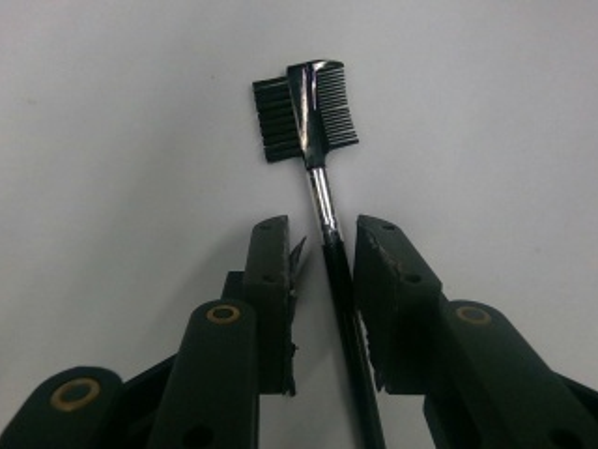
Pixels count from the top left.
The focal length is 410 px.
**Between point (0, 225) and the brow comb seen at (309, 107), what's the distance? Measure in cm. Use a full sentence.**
From point (0, 225) to the brow comb seen at (309, 107) it is 9.6 cm.

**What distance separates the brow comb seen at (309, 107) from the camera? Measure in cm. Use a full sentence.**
From the lens, the brow comb seen at (309, 107) is about 11.5 cm away.

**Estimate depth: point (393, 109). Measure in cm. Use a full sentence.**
In camera coordinates, point (393, 109) has a depth of 11.9 cm.

